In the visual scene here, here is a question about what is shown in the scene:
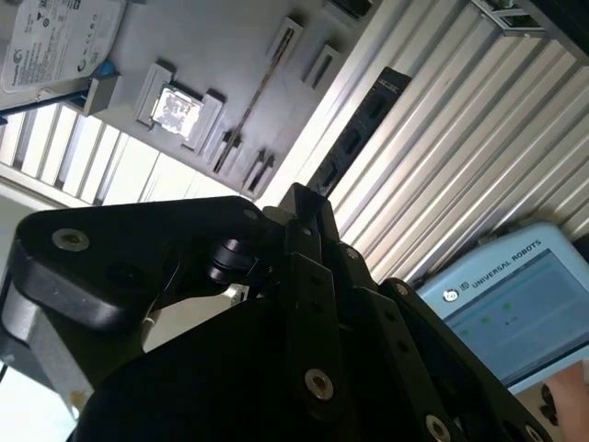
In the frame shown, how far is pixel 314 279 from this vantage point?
93 millimetres

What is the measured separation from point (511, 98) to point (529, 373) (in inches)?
13.59

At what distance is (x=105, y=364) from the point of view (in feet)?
0.206

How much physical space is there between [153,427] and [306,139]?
1.023ft

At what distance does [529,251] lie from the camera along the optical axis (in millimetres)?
368

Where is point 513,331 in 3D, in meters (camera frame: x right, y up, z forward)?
(0.258, -0.130, 0.423)

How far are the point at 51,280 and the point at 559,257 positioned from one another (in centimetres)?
44.2

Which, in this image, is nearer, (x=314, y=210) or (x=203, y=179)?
(x=314, y=210)

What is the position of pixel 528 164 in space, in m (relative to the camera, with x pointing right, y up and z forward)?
(0.233, 0.056, 0.358)

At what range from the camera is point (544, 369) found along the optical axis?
452 millimetres

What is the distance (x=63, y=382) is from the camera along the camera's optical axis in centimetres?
6.4

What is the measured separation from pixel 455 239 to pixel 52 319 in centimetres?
40.0

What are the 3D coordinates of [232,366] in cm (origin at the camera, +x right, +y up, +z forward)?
(-1.2, -2.8, 6.8)

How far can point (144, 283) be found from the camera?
0.235ft

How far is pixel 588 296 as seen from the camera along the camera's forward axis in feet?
1.302

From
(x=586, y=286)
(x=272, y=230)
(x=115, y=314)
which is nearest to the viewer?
(x=115, y=314)

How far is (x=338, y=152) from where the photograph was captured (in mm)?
148

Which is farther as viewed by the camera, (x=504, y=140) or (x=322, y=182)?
(x=504, y=140)

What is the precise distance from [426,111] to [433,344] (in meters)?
0.284

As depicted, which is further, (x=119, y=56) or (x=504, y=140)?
(x=504, y=140)

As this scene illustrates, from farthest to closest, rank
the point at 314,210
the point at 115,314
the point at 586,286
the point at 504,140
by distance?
the point at 586,286
the point at 504,140
the point at 314,210
the point at 115,314

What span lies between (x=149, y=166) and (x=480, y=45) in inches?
12.58

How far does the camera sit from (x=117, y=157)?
1.152 feet
